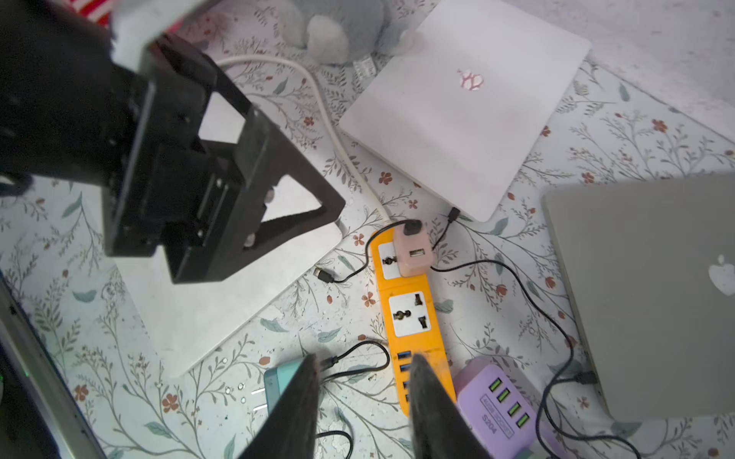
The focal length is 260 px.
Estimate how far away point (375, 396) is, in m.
0.250
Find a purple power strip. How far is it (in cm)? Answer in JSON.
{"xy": [498, 415], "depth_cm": 21.6}
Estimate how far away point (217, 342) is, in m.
0.257
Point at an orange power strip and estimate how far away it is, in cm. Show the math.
Position in the image: (409, 313)
Opposite edges: (385, 325), (436, 313)
Apparent span = sqrt((436 - 385)^2 + (325 - 313)^2) = 52 px
Real span ≈ 4.9 cm
Distance = focal length * real span / apparent span = 260 * 4.9 / 52 = 24.5 cm
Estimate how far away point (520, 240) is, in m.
0.291
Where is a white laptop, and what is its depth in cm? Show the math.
Position in the image: (453, 112)
Opposite edges: (406, 54), (538, 135)
Apparent span = sqrt((538 - 406)^2 + (135 - 54)^2) = 155 px
Real span ≈ 20.0 cm
Distance = focal length * real span / apparent span = 260 * 20.0 / 155 = 33.5 cm
